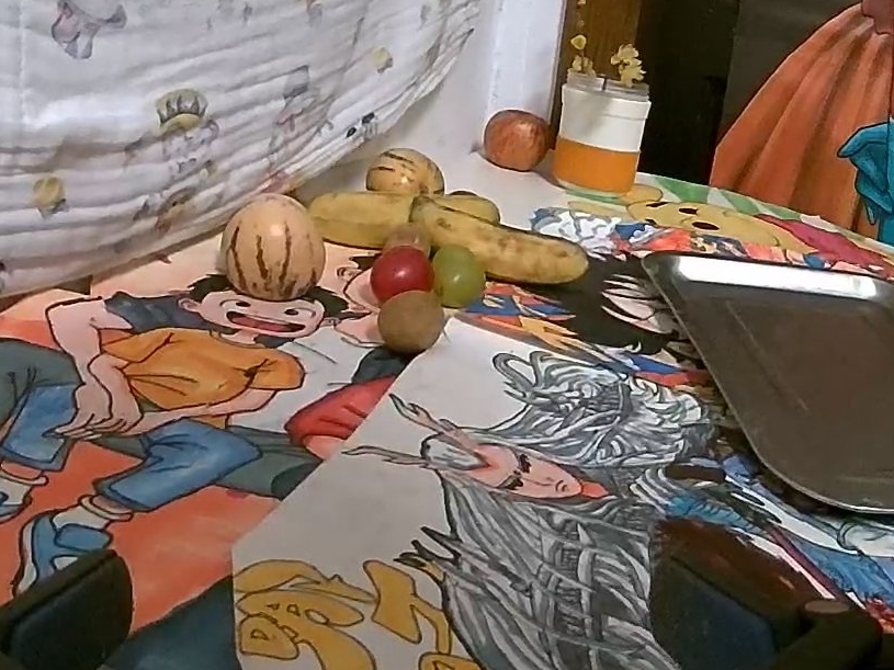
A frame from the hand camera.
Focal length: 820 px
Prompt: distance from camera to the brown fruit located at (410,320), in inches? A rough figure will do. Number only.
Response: 13

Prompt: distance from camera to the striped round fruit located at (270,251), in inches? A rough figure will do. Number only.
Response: 14

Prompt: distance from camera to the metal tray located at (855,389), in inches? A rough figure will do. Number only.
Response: 14

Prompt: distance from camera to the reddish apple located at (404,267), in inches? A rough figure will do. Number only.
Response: 15

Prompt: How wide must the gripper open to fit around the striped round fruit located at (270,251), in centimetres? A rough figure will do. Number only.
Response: 5

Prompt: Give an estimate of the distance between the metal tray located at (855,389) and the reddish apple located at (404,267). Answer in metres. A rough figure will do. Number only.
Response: 0.24

